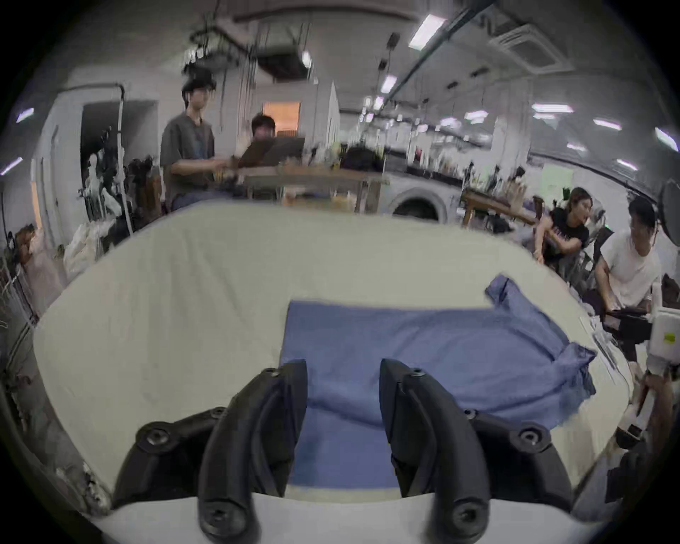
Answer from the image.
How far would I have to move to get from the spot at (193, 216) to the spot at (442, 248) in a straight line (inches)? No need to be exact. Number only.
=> 40
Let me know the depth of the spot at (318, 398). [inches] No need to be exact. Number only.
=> 8
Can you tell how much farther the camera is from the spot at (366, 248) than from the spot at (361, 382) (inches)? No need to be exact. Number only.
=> 14
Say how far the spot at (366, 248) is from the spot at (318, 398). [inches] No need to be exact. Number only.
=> 18
